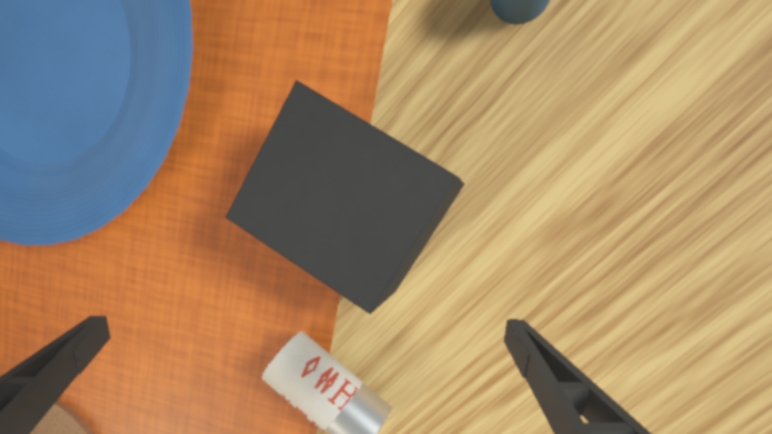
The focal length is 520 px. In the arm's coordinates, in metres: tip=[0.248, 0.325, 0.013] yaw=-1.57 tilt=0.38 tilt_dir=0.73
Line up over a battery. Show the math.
Battery: at (327, 394)
Going straight down, the gripper lands at: (355, 295)
Gap right in the image ≈ -0.017 m
Gap up in the image ≈ -0.044 m
Image right, in the arm's axes = (cos(yaw), sin(yaw)) = (cos(-1.57), sin(-1.57)) = (0.001, -1.000)
Image up, in the arm's axes = (-sin(yaw), cos(yaw)) = (1.000, 0.001)
Move = gap right × image right + gap up × image up = -0.017 × (0.001, -1.000) + (-0.044) × (1.000, 0.001) = (-0.044, 0.017) m
Target = tip + move = (0.248, 0.325) + (-0.044, 0.017) = (0.204, 0.342) m
Length of the move = √((-0.044)² + 0.017²) = 0.047 m
Lined up before moving (within 0.02 m)? 0.047 ≥ 0.02, so no
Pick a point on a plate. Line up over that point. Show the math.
Plate: at (47, 87)
Going straight down, the gripper lands at: (355, 295)
Gap right in the image ≈ -0.163 m
Gap up in the image ≈ 0.084 m
Image right, in the arm's axes = (cos(yaw), sin(yaw)) = (cos(-1.57), sin(-1.57)) = (0.001, -1.000)
Image up, in the arm's axes = (-sin(yaw), cos(yaw)) = (1.000, 0.001)
Move = gap right × image right + gap up × image up = -0.163 × (0.001, -1.000) + 0.084 × (1.000, 0.001) = (0.084, 0.163) m
Target = tip + move = (0.248, 0.325) + (0.084, 0.163) = (0.332, 0.488) m
Length of the move = √(0.084² + 0.163²) = 0.183 m
Lined up before moving (within 0.02 m)? 0.183 ≥ 0.02, so no
